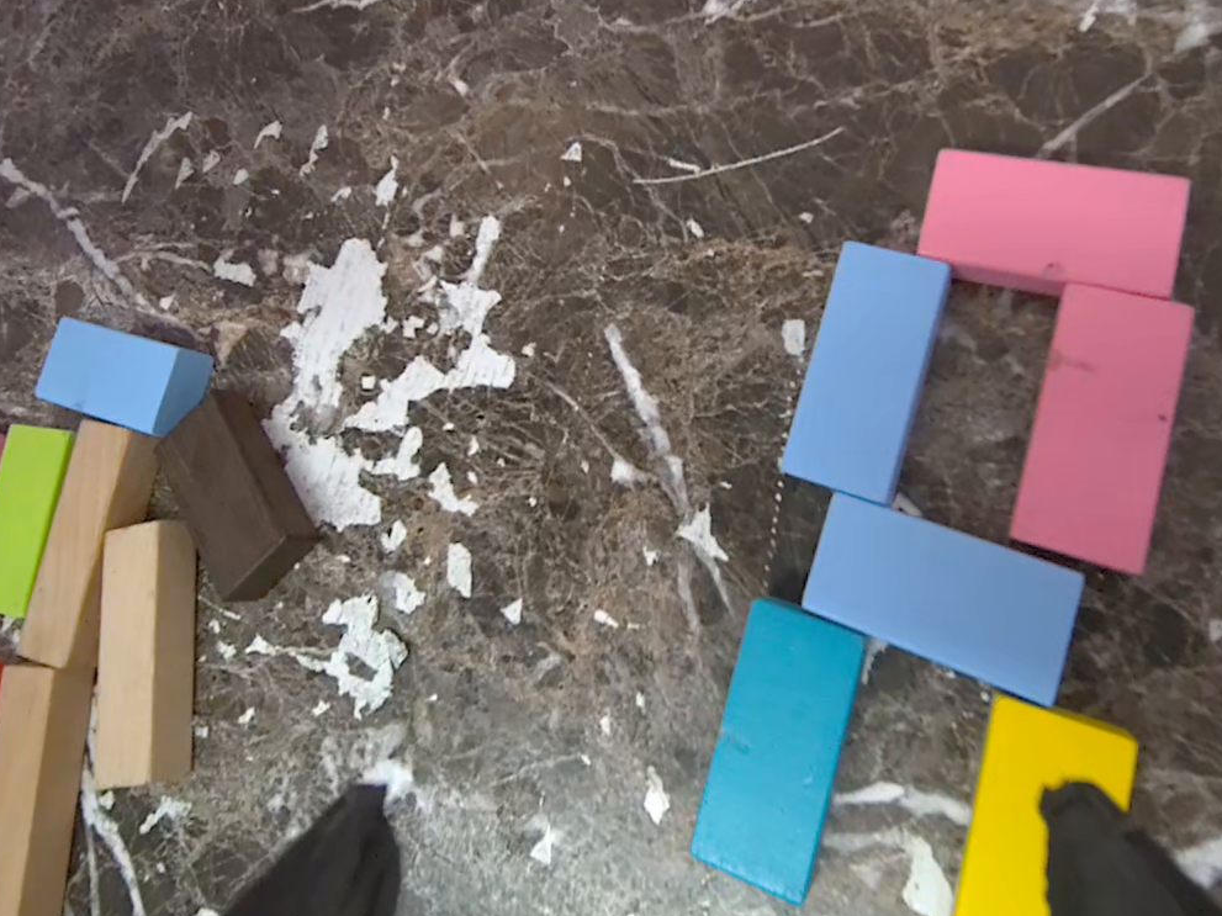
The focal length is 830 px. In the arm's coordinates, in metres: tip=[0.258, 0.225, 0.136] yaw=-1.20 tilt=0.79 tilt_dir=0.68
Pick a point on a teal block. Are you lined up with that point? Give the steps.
Teal block: at (779, 748)
Where the gripper would land if lowered vertically: (863, 717)
Error right in the image ≈ -0.018 m
Error up in the image ≈ -0.006 m
Image right, in the arm's axes = (cos(yaw), sin(yaw)) = (cos(-1.20), sin(-1.20)) = (0.362, -0.932)
Image up, in the arm's axes = (-sin(yaw), cos(yaw)) = (0.932, 0.362)
Move = error right × image right + error up × image up = -0.018 × (0.362, -0.932) + (-0.006) × (0.932, 0.362) = (-0.012, 0.015) m
New position = tip + move = (0.258, 0.225) + (-0.012, 0.015) = (0.246, 0.240) m
Length of the move = √((-0.012)² + 0.015²) = 0.019 m
Lined up (within 0.02 m)? 0.019 < 0.02, so yes
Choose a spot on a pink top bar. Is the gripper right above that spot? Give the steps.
Pink top bar: at (1053, 221)
Where the gripper would land if lowered vertically: (863, 717)
Error right in the image ≈ 0.055 m
Error up in the image ≈ 0.113 m
Image right, in the arm's axes = (cos(yaw), sin(yaw)) = (cos(-1.20), sin(-1.20)) = (0.362, -0.932)
Image up, in the arm's axes = (-sin(yaw), cos(yaw)) = (0.932, 0.362)
Move = error right × image right + error up × image up = 0.055 × (0.362, -0.932) + 0.113 × (0.932, 0.362) = (0.125, -0.010) m
New position = tip + move = (0.258, 0.225) + (0.125, -0.010) = (0.383, 0.215) m
Length of the move = √(0.125² + (-0.010)²) = 0.125 m
Lined up (within 0.02 m)? 0.125 ≥ 0.02, so no
